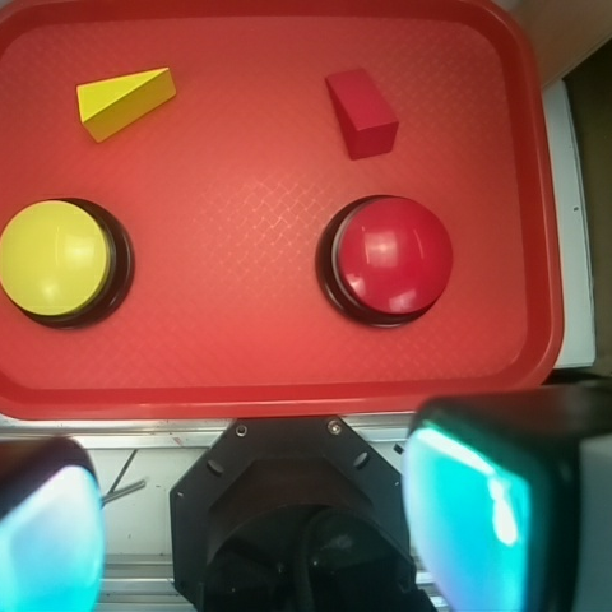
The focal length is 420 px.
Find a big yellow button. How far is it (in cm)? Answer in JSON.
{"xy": [54, 259], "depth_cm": 25.1}
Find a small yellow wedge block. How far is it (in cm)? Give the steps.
Pixel: (128, 102)
Opposite edges: (79, 115), (175, 95)
Apparent size = sqrt((175 - 79)**2 + (115 - 95)**2) = 98 px
True size ~ 6.6 cm
Distance = focal length * true size / apparent size = 420 * 6.6 / 98 = 28.3 cm
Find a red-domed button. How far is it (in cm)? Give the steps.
Pixel: (392, 256)
Opposite edges: (347, 214), (435, 301)
Apparent size = sqrt((435 - 347)**2 + (301 - 214)**2) = 124 px
True size ~ 7.6 cm
Distance = focal length * true size / apparent size = 420 * 7.6 / 124 = 25.7 cm
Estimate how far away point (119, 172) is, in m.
0.286
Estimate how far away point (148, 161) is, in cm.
28.7
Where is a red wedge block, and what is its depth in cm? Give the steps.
Pixel: (362, 112)
Opposite edges: (351, 70), (379, 154)
Apparent size = sqrt((379 - 351)**2 + (154 - 70)**2) = 89 px
True size ~ 6.1 cm
Distance = focal length * true size / apparent size = 420 * 6.1 / 89 = 28.8 cm
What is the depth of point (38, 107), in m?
0.287
